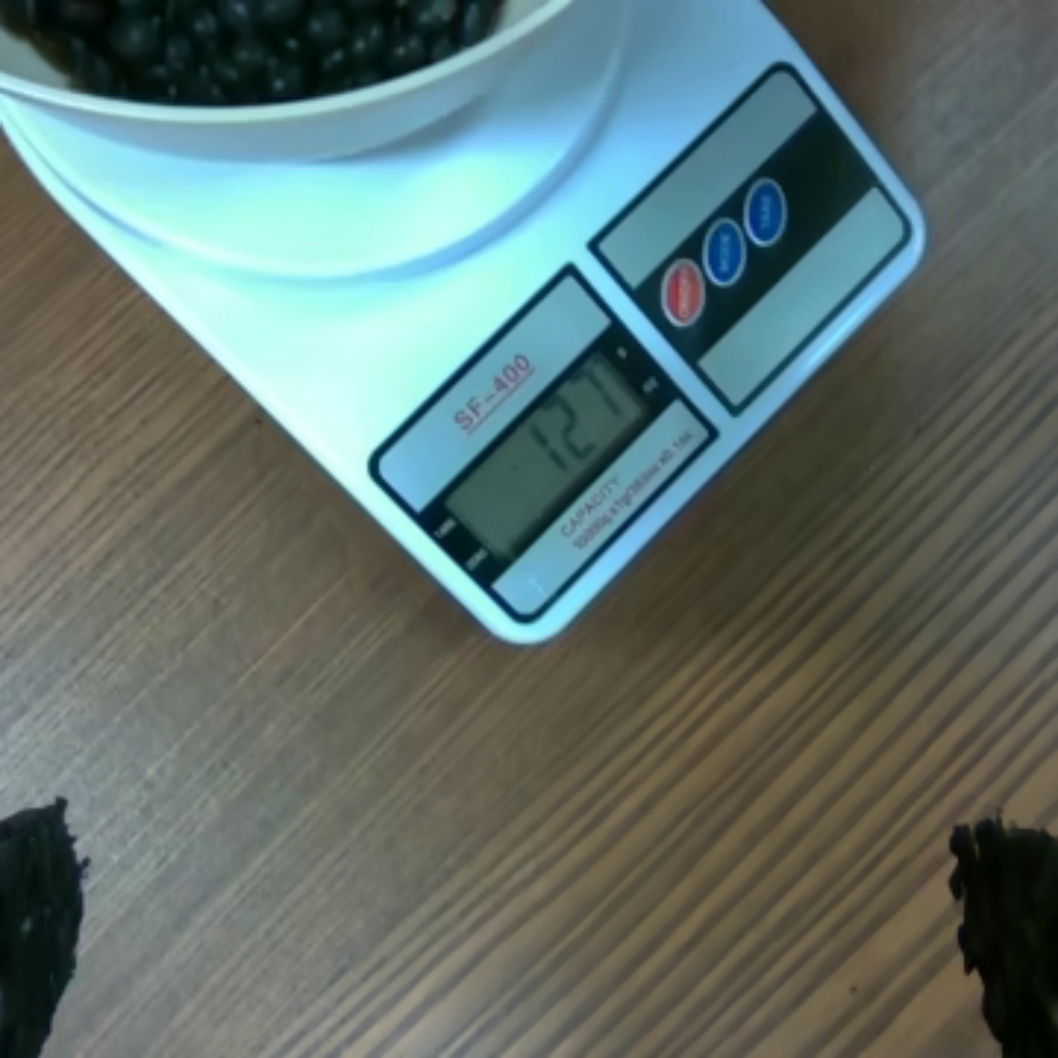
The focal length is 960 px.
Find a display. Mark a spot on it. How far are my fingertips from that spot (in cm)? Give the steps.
Where the fingertips would meet: pixel (534, 869), depth: about 9.5 cm
Display: pixel (577, 427), depth: about 22.7 cm
Ahead = object depth - fingertip depth = 22.7 - 9.5 = 13.2 cm
Right of the fingertips: about 0.9 cm
Down from the fingertips: about -5.8 cm
Straight-line distance = sqrt(ahead^2 + right^2 + down^2) = sqrt(13.2^2 + 0.9^2 + (-5.8)^2) = 14.4 cm
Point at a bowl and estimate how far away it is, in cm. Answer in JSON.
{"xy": [124, 119], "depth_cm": 13.2}
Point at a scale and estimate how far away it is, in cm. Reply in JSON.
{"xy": [524, 304], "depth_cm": 22.1}
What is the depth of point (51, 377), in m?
0.229
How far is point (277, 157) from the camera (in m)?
0.157
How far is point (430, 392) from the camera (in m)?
0.219
